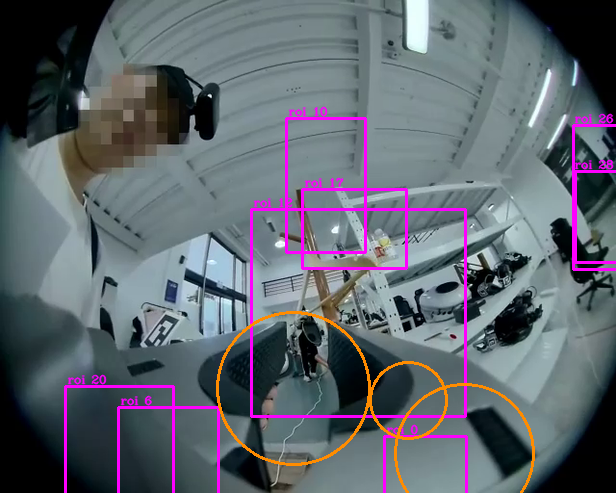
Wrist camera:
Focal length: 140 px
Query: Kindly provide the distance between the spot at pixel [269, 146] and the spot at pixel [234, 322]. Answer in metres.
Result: 4.64 m
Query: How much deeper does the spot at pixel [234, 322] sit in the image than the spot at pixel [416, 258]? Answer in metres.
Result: 3.38 m
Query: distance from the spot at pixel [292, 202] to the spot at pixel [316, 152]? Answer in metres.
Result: 0.70 m
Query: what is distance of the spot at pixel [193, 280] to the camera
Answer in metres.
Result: 3.12 m
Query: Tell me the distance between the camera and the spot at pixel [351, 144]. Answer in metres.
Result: 1.44 m
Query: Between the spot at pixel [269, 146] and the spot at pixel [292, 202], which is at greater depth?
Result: the spot at pixel [292, 202]
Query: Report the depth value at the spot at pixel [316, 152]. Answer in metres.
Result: 1.48 m
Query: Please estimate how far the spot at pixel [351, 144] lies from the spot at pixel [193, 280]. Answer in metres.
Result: 4.31 m
